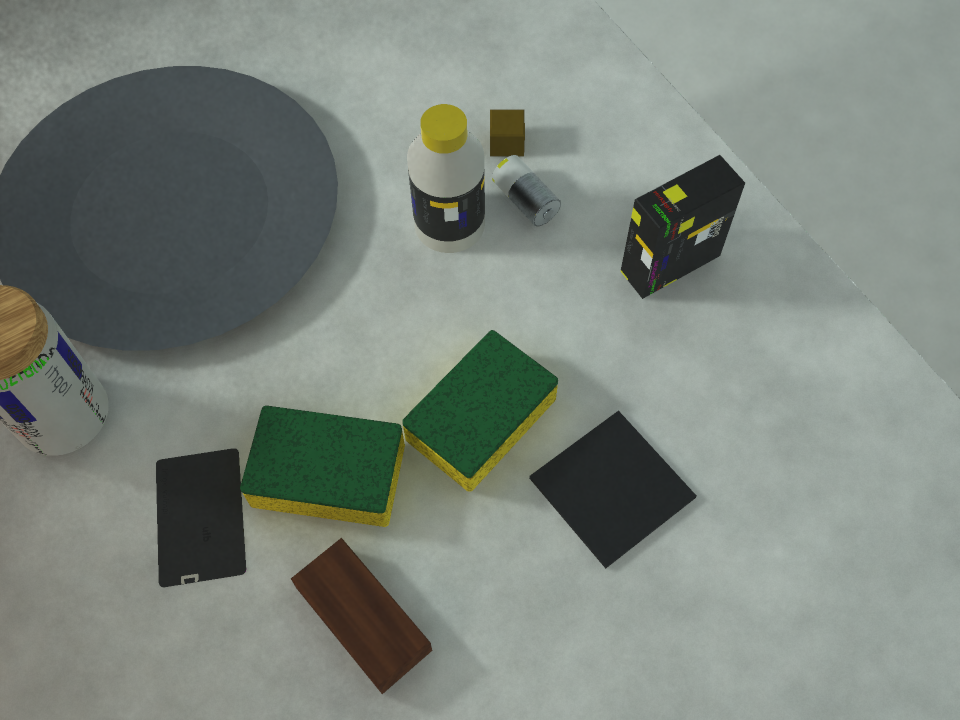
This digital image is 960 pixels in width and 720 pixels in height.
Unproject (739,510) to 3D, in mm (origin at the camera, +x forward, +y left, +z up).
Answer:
(682, -165, -96)

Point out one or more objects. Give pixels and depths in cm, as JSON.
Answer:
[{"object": "card", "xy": [199, 518], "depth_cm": 68.2}, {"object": "bottle", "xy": [447, 181], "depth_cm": 70.3}]

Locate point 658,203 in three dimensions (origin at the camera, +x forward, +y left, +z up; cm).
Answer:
(68.6, -11.4, 10.0)

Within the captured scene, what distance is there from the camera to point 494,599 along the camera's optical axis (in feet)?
2.156

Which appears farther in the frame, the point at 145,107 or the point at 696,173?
the point at 145,107

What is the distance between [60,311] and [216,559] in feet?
0.695

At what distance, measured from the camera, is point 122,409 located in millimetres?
719

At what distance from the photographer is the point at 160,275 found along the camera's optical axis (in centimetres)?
76.3

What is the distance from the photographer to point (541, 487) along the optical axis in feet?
2.250

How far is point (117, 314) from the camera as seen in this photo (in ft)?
2.429

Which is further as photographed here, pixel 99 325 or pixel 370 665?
pixel 99 325

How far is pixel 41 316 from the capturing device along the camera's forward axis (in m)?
0.616

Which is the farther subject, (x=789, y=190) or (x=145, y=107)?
(x=789, y=190)

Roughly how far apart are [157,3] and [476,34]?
268 millimetres

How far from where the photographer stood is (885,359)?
0.731m

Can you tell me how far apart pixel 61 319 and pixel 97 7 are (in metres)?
0.310

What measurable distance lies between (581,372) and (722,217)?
0.140 metres

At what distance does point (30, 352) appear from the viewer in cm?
60.7
